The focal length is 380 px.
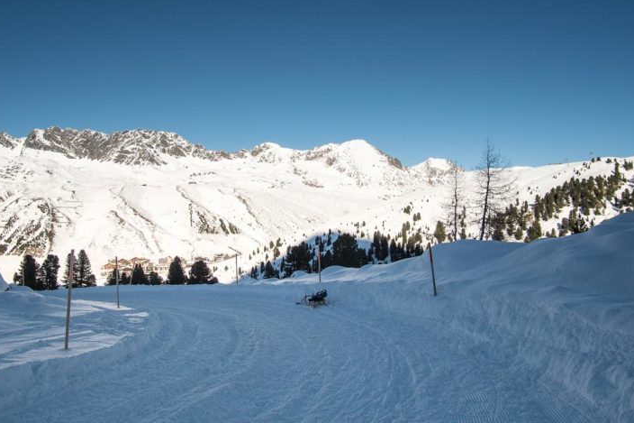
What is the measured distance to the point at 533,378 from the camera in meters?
8.30

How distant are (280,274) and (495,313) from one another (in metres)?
60.2

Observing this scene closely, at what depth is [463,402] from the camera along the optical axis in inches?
279

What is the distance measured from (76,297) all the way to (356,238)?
53.0 m

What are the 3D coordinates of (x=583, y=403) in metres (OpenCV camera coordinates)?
(4.42, 3.23, 7.02)

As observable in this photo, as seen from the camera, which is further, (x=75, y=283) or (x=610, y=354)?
(x=75, y=283)

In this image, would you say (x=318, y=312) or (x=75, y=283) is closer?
(x=318, y=312)

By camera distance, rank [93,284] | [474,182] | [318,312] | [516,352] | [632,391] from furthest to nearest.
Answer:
[93,284]
[474,182]
[318,312]
[516,352]
[632,391]

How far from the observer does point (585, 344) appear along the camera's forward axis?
28.1 feet

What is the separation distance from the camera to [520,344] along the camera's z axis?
10117 millimetres

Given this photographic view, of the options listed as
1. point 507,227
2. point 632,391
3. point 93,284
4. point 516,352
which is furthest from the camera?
point 93,284

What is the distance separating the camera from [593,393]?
7.11 metres

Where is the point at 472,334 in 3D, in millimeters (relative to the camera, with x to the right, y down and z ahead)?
(4511, 3626, 11982)

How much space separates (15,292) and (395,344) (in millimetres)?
15706

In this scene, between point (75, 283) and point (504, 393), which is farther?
point (75, 283)

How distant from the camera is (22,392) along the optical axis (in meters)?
6.45

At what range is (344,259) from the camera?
215 ft

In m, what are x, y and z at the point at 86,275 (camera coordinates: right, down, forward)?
(-44.16, 12.23, 69.74)

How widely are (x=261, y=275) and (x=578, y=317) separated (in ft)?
231

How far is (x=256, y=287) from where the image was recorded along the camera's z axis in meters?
31.4

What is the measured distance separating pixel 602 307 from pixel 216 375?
28.5ft

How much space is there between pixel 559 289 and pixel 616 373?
15.8 ft

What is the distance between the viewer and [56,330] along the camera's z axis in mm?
11308
